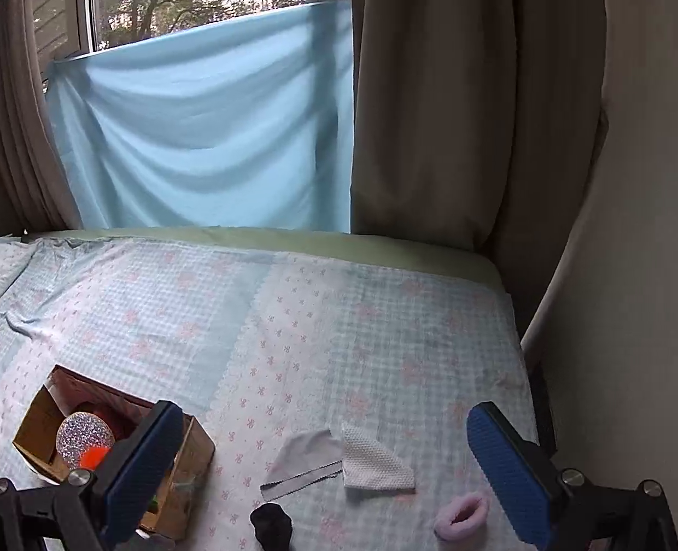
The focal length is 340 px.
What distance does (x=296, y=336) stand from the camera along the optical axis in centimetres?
58.6

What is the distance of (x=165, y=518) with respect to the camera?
0.880 feet

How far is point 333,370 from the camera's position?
1.733ft

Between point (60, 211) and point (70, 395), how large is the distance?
3.208 feet

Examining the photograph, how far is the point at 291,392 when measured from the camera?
49.8 centimetres

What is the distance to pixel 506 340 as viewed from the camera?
55.9cm

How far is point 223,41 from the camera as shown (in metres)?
0.766

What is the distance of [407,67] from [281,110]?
43.3 cm

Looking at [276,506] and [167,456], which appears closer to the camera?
[167,456]

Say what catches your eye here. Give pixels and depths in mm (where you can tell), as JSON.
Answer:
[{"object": "thin grey cloth", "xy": [304, 458], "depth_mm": 410}, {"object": "pink fuzzy hair tie", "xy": [461, 520]}, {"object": "white knitted cloth", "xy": [375, 464], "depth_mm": 393}, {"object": "rolled black sock", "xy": [272, 529], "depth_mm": 299}]

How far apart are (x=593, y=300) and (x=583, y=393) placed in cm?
18.6

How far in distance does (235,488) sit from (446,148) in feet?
2.393

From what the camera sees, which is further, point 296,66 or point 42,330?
point 296,66

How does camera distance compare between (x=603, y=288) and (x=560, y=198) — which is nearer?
(x=603, y=288)

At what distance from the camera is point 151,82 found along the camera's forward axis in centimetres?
84.0

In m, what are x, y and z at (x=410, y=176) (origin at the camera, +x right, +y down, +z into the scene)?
(0.164, -0.228, 0.732)

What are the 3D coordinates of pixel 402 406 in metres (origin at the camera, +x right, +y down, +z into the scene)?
(0.098, 0.195, 0.472)

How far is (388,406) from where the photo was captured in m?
0.475
